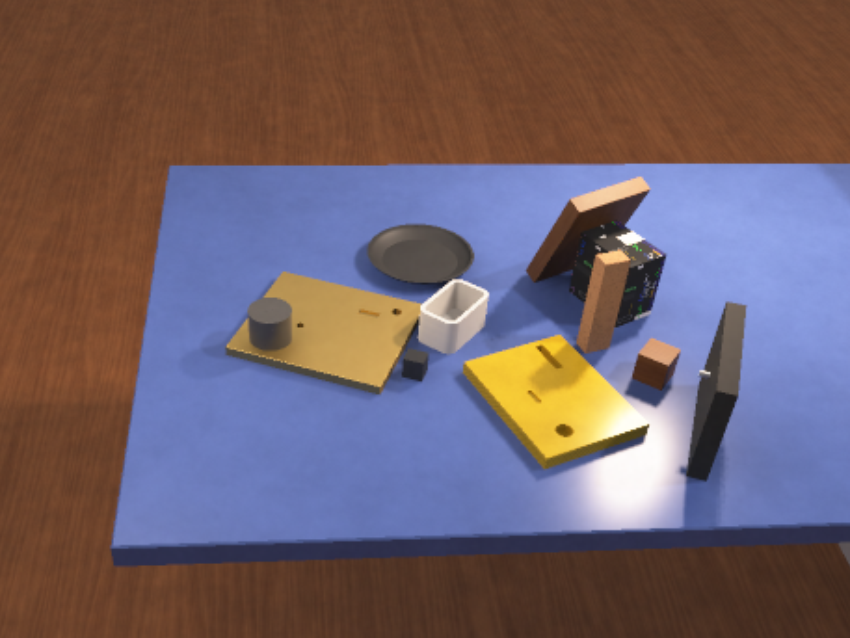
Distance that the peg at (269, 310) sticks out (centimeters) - 3.9 cm
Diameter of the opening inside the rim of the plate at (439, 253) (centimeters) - 13.1 cm
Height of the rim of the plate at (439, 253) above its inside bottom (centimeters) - 1.2 cm
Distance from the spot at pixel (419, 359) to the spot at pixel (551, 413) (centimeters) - 15.7 cm
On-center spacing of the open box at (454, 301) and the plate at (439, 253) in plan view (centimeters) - 14.9 cm
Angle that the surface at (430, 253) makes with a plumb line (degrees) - 90 deg
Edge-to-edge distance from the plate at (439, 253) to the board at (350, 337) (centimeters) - 3.4 cm
